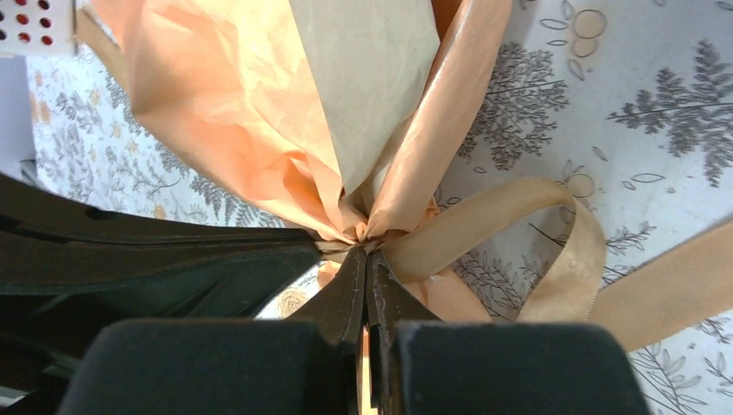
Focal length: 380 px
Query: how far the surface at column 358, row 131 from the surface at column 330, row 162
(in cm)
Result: 1.4
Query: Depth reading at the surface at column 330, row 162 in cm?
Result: 12.1
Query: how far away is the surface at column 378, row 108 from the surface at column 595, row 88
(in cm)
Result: 8.7
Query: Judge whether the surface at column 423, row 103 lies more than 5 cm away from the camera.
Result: Yes.
